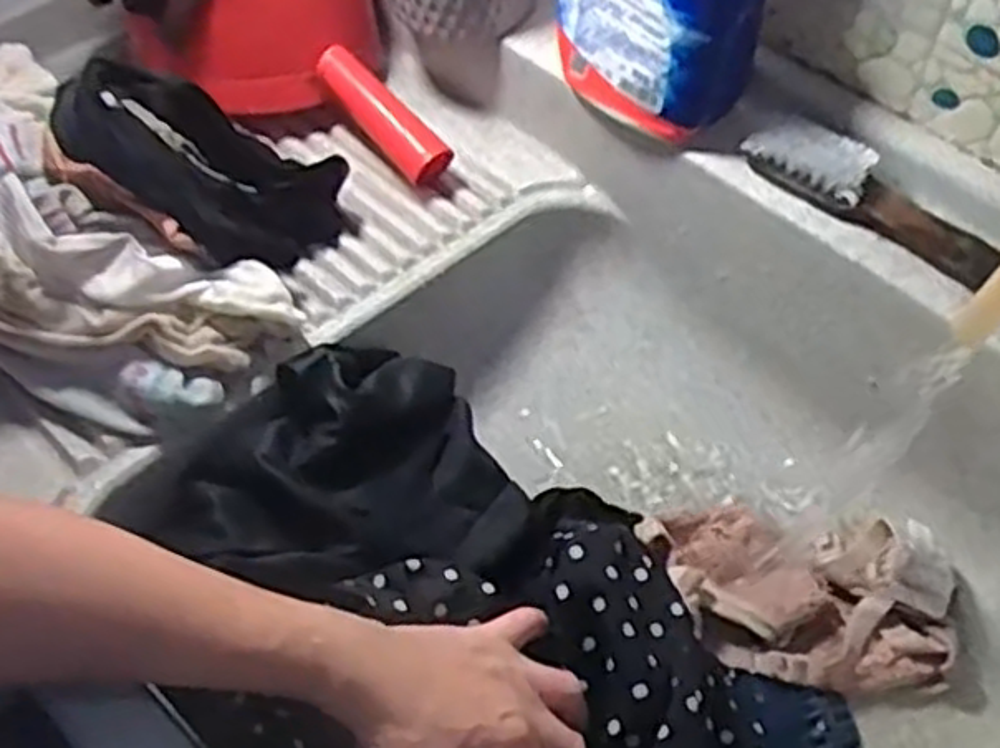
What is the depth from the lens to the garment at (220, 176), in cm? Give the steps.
Edges: (60, 85), (354, 231)
True size across the line of sight ≈ 19.7 cm
Apparent size = sqrt((354 - 60)^2 + (231 - 85)^2) = 328 px
Focal length ≈ 1060 px
Depth = focal length * true size / apparent size = 1060 * 19.7 / 328 = 63.7 cm
